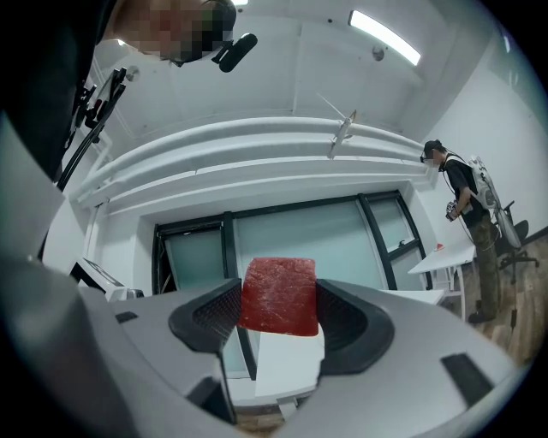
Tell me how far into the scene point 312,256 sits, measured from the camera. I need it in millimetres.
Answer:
1280 millimetres
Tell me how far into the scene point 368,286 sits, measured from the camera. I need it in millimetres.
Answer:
1187 millimetres
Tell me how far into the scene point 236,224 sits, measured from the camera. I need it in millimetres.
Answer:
1337 millimetres
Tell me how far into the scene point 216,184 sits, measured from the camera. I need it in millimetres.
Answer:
1141 millimetres
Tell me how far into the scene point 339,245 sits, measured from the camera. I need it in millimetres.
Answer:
1346 millimetres
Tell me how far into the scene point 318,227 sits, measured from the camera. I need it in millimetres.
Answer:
1404 millimetres
